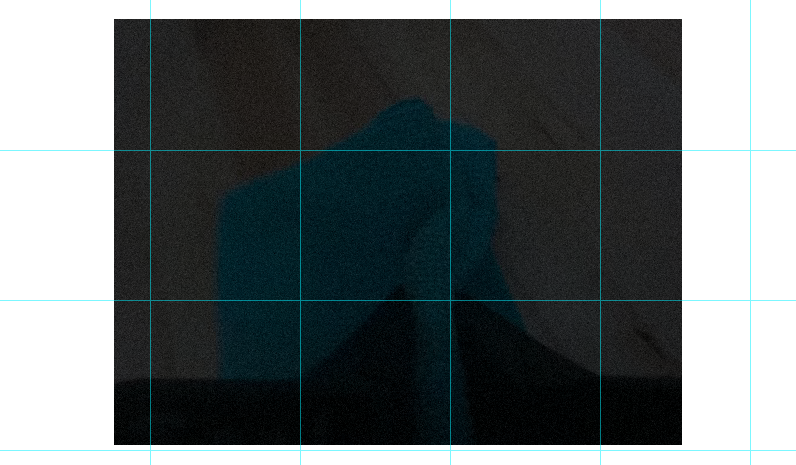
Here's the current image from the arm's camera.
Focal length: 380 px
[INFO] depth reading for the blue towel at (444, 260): 0.100 m
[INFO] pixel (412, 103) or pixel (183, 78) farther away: pixel (183, 78)
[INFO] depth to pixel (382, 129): 0.129 m
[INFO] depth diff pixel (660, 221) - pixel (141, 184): -0.042 m
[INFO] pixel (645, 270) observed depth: 0.126 m
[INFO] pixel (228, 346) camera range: 0.126 m
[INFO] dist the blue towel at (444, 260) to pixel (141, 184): 0.153 m
